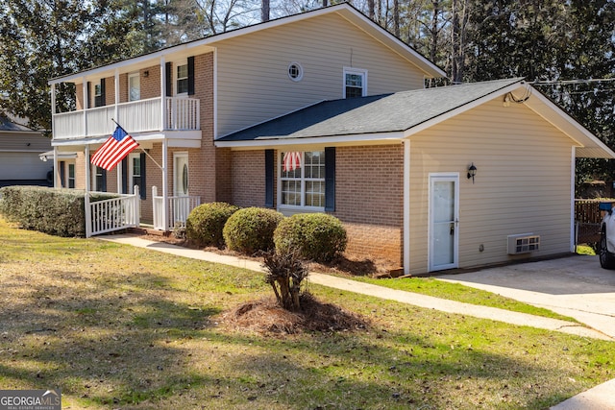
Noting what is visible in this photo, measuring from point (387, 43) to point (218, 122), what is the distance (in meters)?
7.30

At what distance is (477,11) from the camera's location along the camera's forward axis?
30891mm

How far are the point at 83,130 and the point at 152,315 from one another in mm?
15224

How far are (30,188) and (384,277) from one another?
13.4m

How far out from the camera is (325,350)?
735 centimetres

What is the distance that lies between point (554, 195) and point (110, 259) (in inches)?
447

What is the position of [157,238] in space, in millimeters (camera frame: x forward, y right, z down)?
(17578, -4198, 939)

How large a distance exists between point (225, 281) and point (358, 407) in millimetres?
6185

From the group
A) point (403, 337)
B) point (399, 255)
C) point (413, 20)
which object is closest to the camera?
point (403, 337)

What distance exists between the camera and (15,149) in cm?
3672

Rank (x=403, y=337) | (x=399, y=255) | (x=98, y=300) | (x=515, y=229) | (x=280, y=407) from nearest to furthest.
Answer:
1. (x=280, y=407)
2. (x=403, y=337)
3. (x=98, y=300)
4. (x=399, y=255)
5. (x=515, y=229)

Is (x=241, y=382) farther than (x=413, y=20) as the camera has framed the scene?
No

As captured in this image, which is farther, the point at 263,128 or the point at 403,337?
the point at 263,128

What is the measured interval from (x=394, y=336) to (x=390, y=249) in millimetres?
5389

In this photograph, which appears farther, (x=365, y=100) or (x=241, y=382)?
(x=365, y=100)

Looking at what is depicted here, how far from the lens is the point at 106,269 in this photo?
12414 millimetres

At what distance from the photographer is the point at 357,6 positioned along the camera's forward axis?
36.3 meters

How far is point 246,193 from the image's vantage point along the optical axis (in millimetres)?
17766

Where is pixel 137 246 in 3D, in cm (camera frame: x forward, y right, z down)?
(1612, -434, 106)

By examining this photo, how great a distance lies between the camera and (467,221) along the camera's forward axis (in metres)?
14.4

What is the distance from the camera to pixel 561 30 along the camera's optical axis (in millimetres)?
28969

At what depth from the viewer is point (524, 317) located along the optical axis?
9.54 metres

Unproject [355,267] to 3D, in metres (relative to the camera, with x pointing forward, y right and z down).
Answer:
(13.41, 1.01, 1.33)
